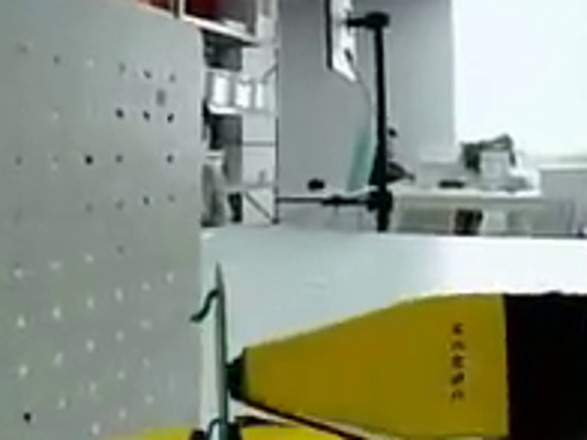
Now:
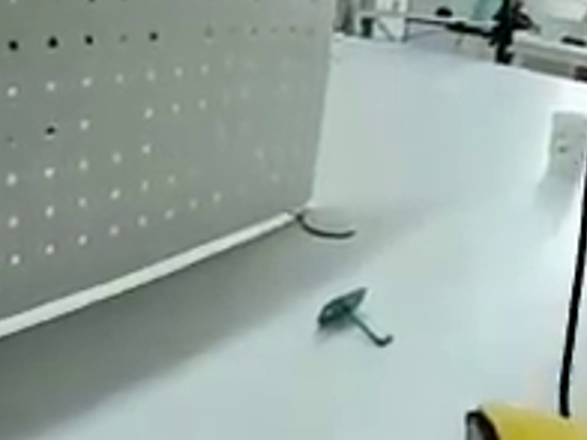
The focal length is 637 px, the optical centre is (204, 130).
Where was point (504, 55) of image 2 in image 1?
[385, 221]
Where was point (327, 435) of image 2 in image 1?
out of view
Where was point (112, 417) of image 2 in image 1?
out of view
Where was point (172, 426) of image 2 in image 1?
out of view
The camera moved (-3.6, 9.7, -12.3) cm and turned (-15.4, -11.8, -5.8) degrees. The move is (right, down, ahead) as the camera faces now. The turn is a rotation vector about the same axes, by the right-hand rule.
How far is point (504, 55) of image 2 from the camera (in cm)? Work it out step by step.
In image 1: (385, 221)
Lens distortion: too large to triangulate
Depth ≈ 224.3 cm
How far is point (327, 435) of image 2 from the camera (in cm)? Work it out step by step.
In image 1: out of view, so can't triangulate
Depth ≈ 30.5 cm
